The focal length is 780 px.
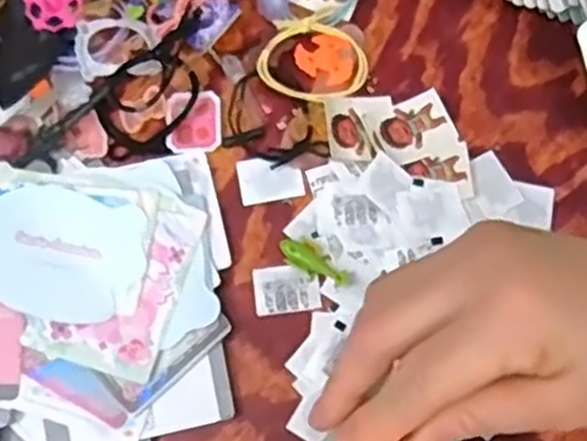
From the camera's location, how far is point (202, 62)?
1.342 feet

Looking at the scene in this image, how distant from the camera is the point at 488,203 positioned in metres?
0.391

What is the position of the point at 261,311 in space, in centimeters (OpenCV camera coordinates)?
(-1.6, 4.5, 39.0)

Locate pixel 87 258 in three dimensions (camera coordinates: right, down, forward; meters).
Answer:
(-0.099, 0.018, 0.380)

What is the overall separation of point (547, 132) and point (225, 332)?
0.635 ft

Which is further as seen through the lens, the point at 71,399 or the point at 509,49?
the point at 509,49

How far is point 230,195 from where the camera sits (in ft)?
1.320

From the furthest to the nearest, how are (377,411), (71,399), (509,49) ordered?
(509,49) > (71,399) > (377,411)

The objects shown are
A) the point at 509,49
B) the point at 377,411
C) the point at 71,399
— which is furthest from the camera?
the point at 509,49

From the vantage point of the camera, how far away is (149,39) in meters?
0.412

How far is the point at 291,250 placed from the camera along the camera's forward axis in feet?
1.269

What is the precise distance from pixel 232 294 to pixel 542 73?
0.198 meters

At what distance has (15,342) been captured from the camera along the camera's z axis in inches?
14.73

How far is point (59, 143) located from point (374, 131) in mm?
161

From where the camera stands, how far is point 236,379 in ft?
1.260

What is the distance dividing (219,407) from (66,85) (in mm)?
180

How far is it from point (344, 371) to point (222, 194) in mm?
147

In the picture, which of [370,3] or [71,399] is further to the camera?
[370,3]

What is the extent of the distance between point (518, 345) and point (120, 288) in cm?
20.3

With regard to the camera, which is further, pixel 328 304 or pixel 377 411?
pixel 328 304

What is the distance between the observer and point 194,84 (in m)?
0.405

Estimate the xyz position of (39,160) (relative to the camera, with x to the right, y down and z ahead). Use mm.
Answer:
(-128, -30, 401)

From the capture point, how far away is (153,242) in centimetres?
38.5
